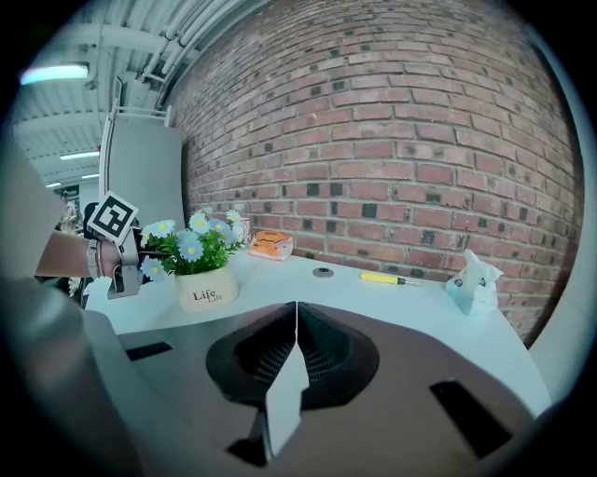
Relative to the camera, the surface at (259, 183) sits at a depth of 21.2 in.
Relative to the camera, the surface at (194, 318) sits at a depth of 7.9 in.
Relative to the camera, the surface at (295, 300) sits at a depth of 10.7 in.
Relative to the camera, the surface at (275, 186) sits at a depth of 20.0 in.
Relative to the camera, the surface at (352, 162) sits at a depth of 14.4 in.
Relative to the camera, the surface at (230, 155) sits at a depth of 23.0 in.
